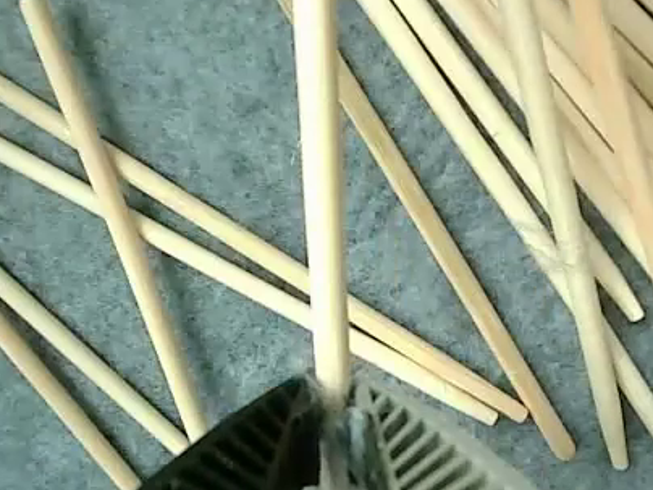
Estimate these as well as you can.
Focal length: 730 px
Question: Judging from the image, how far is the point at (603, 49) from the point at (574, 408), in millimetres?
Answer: I'd say 84 millimetres.

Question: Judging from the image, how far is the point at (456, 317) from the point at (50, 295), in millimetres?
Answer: I'd say 105 millimetres.

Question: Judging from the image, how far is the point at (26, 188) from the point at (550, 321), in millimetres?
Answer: I'd say 132 millimetres.

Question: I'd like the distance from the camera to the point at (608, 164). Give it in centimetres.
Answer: About 15.2 centimetres from the camera.

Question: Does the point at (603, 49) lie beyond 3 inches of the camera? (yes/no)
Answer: yes

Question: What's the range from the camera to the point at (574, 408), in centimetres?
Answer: The point at (574, 408) sits about 17.4 centimetres away.

